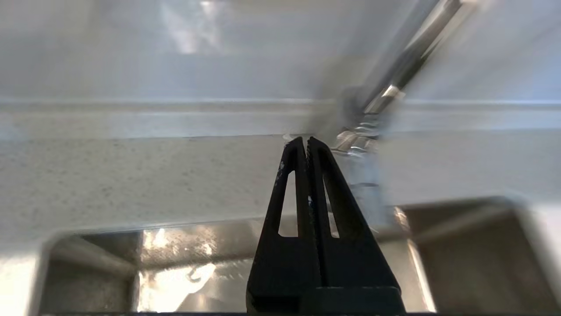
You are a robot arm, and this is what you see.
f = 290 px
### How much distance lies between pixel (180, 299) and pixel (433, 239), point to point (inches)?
About 16.3 inches apart.

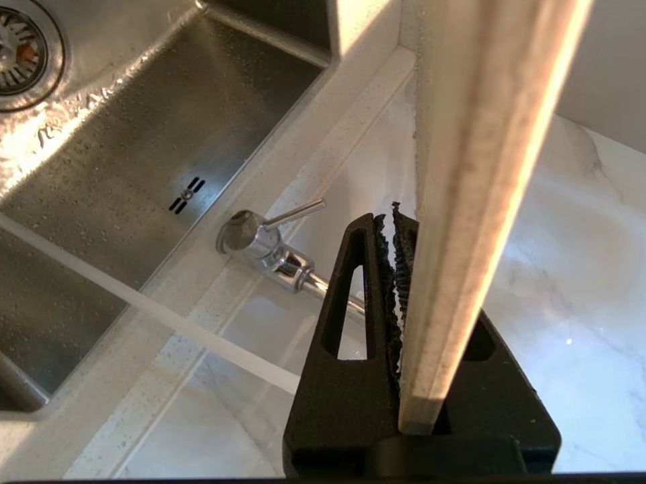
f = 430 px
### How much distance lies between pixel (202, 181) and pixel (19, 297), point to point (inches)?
About 8.9 inches apart.

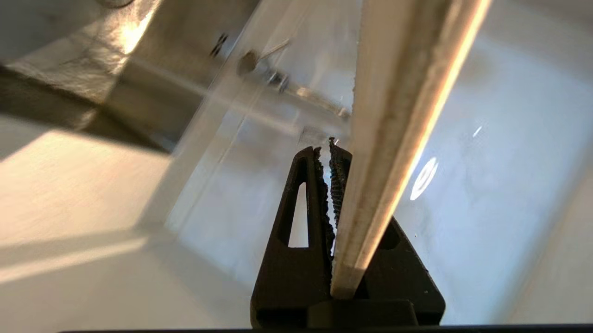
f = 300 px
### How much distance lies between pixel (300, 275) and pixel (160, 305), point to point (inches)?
About 19.0 inches apart.

